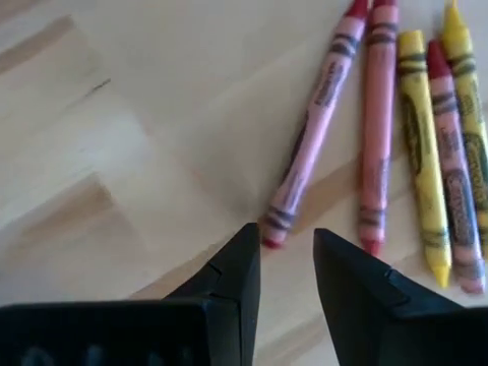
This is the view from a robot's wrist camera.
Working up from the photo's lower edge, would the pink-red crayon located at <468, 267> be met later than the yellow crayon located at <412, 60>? No.
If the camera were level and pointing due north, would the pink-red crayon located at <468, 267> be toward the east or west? East.
